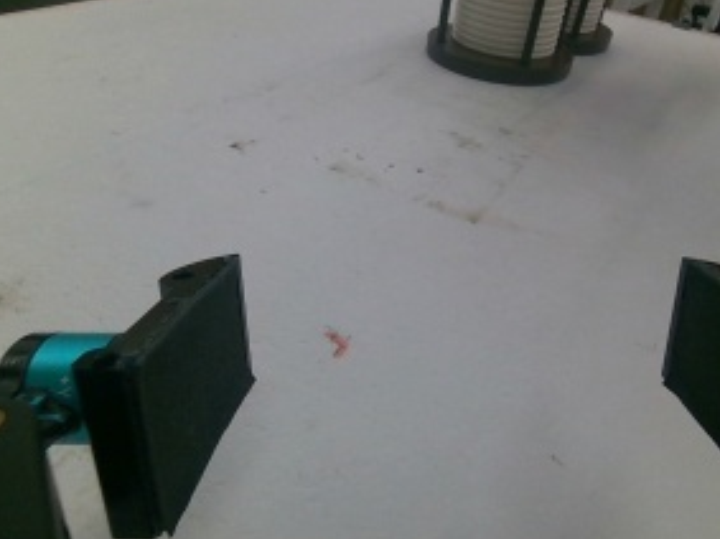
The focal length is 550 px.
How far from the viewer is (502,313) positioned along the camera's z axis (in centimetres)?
18.7

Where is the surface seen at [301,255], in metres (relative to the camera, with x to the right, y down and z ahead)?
(-0.021, -0.005, 0.207)

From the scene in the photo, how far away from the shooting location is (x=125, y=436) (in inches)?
2.68

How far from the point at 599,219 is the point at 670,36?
390mm

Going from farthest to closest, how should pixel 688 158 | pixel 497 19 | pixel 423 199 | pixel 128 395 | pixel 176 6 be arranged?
pixel 176 6
pixel 497 19
pixel 688 158
pixel 423 199
pixel 128 395

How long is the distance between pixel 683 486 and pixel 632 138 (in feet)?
0.769

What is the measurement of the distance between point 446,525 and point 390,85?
0.285 meters

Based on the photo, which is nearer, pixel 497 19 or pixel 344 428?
pixel 344 428

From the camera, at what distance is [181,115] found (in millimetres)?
294

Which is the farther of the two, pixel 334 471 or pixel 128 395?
pixel 334 471

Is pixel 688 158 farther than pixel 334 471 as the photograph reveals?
Yes

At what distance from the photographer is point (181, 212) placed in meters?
0.225

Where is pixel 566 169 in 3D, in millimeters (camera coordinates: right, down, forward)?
(106, -52, 277)

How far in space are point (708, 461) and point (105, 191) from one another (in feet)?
0.771

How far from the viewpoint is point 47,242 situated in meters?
0.205

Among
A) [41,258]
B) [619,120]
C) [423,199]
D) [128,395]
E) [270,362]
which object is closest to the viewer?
[128,395]

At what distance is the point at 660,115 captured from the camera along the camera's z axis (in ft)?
1.136

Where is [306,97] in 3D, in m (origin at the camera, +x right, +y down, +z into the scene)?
(-0.030, -0.099, 0.324)

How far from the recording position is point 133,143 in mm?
268

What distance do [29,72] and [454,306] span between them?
11.13 inches

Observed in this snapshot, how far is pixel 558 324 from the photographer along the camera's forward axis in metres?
0.185

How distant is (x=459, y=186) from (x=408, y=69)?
15.6cm

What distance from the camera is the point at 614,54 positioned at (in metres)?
0.448
